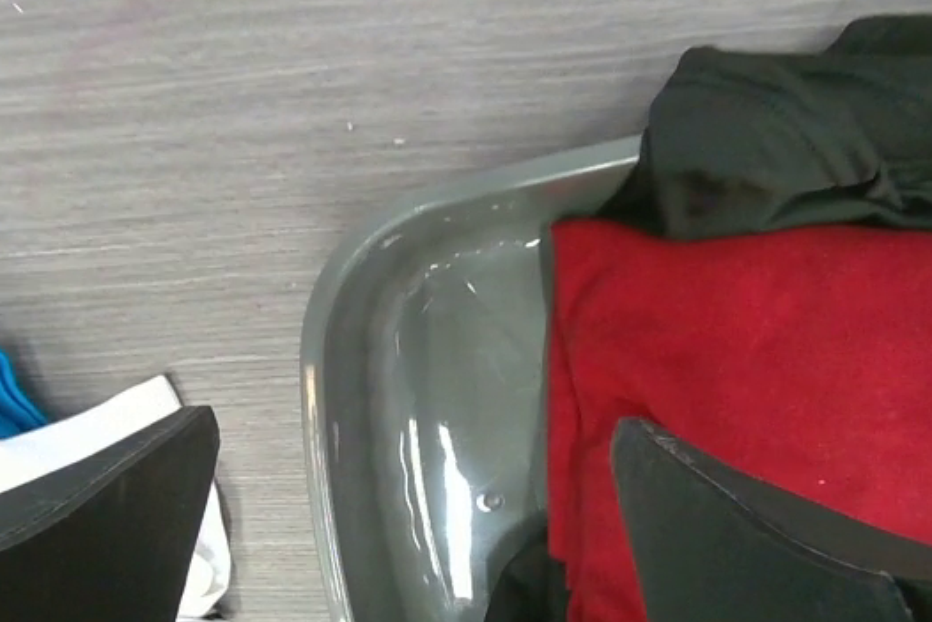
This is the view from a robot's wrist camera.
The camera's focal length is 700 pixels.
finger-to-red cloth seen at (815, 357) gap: 16.2 cm
